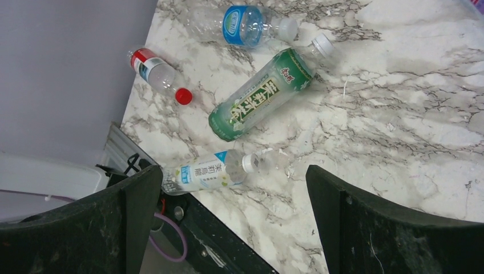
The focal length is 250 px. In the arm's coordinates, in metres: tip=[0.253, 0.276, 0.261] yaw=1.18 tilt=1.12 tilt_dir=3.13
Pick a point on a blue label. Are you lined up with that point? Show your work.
Blue label: pixel (221, 155)
Where the gripper would land if lowered straight down: (343, 167)
Gap right in the image ≈ -0.176 m
Gap up in the image ≈ 0.020 m
Image right, in the arm's axes = (cos(yaw), sin(yaw)) = (cos(1.18), sin(1.18)) = (0.381, 0.925)
Image up, in the arm's axes = (-sin(yaw), cos(yaw)) = (-0.925, 0.381)
Move = gap right × image right + gap up × image up = -0.176 × (0.381, 0.925) + 0.020 × (-0.925, 0.381) = (-0.086, -0.155) m
Target = tip + move = (0.253, 0.276) + (-0.086, -0.155) = (0.167, 0.121) m
Distance to move = √((-0.086)² + (-0.155)²) = 0.177 m
Lined up (within 0.02 m)? 0.177 ≥ 0.02, so no
